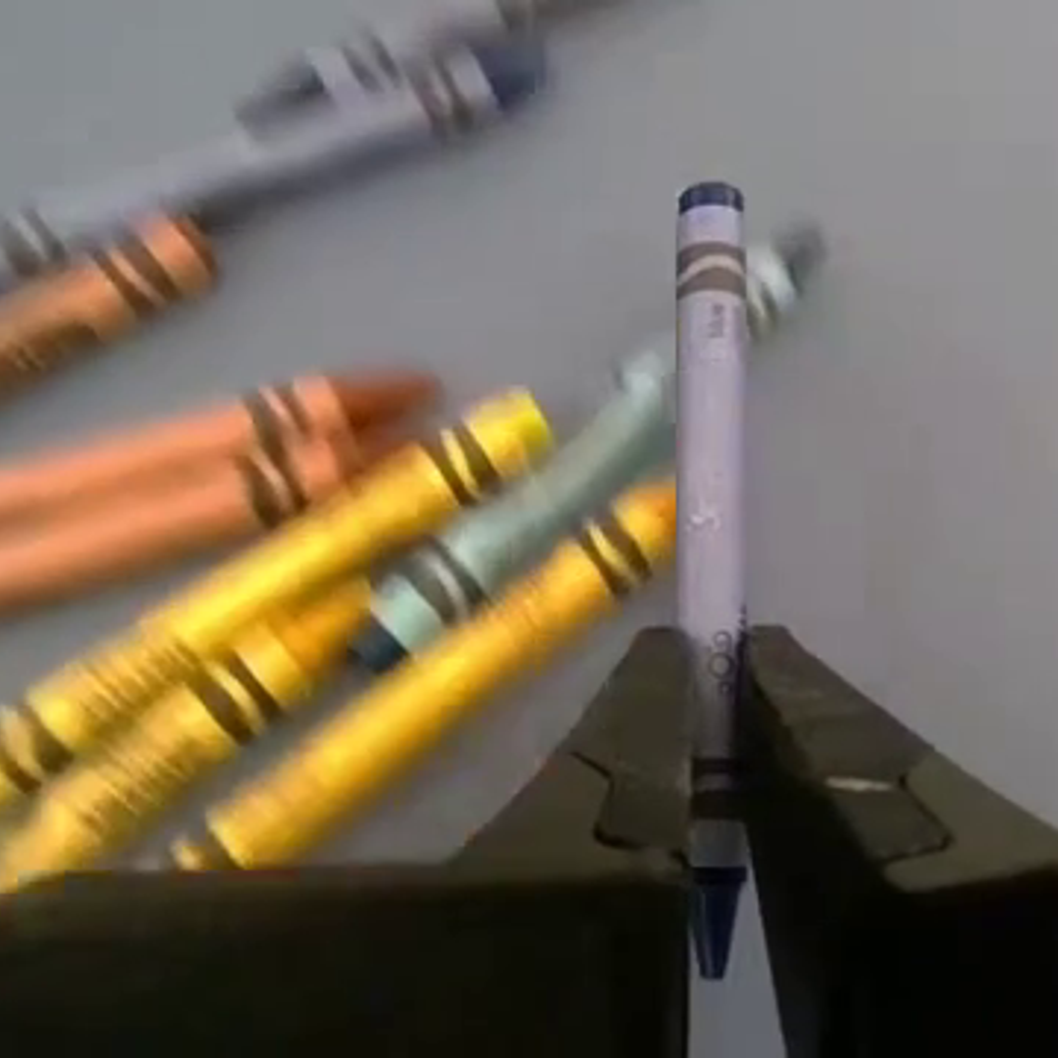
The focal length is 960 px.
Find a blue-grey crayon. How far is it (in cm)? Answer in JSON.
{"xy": [213, 180], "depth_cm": 13.8}
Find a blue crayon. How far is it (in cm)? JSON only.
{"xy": [709, 233], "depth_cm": 11.5}
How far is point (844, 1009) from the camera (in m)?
0.069
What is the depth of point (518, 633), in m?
0.121
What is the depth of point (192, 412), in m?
0.129
